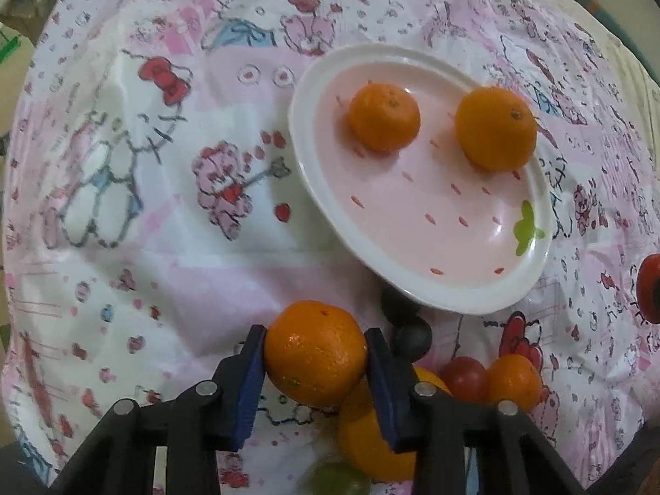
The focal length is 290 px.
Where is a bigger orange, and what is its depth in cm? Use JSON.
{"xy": [313, 344], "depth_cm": 9.8}
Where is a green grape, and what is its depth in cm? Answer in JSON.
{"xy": [339, 487], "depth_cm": 10.9}
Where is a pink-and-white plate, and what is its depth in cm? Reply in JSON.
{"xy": [458, 235], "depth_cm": 16.8}
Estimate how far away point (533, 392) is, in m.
0.121
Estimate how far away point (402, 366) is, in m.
0.089
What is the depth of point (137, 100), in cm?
12.3
